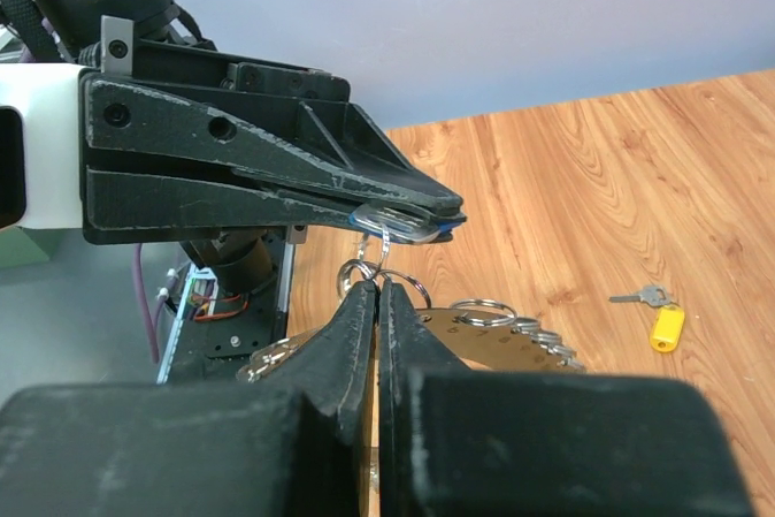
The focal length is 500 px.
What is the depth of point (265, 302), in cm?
53.6
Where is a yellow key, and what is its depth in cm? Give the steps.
Location: (664, 339)
Endpoints: (660, 352), (674, 304)
Size in pixels = √((674 − 660)² + (352 − 304)²) = 50 px
Physical size ≈ 4.7 cm
Depth = focal length × physical size ÷ size in pixels = 500 × 4.7 ÷ 50 = 47.0 cm
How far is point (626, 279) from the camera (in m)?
0.491
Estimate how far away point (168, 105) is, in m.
0.158
